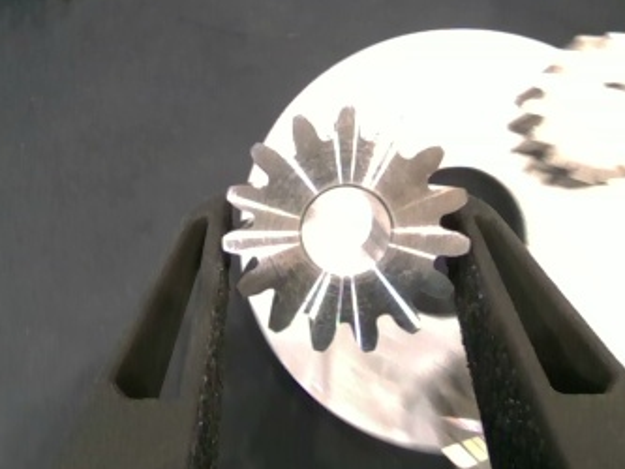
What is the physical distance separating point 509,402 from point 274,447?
14.3 cm

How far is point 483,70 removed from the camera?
19.4 centimetres

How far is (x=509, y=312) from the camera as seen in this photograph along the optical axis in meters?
0.09

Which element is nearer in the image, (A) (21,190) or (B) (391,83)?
(B) (391,83)

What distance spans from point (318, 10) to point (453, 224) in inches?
4.83

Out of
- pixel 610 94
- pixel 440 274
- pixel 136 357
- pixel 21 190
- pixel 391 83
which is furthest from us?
pixel 21 190

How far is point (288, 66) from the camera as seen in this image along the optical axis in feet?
0.69

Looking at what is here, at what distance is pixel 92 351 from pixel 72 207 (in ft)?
0.17

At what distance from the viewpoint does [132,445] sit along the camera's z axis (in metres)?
0.07

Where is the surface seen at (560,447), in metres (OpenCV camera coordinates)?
(0.029, 0.025, 0.072)

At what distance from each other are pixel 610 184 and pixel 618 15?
5.6 cm

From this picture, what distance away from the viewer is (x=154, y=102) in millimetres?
212

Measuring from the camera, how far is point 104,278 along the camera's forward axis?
0.22 meters

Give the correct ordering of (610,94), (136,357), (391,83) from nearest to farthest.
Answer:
(136,357)
(610,94)
(391,83)

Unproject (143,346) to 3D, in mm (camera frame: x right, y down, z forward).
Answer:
(-24, 16, 85)

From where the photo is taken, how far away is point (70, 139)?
8.44 inches

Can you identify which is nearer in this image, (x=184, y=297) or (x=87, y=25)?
(x=184, y=297)

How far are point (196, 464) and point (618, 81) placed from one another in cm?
15.3

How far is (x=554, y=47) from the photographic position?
0.666 ft

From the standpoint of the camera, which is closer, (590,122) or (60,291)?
(590,122)

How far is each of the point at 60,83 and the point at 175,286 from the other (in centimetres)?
14.9

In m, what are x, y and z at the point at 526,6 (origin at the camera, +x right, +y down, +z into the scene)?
(0.069, -0.075, 0.203)

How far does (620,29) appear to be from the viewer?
0.660 ft
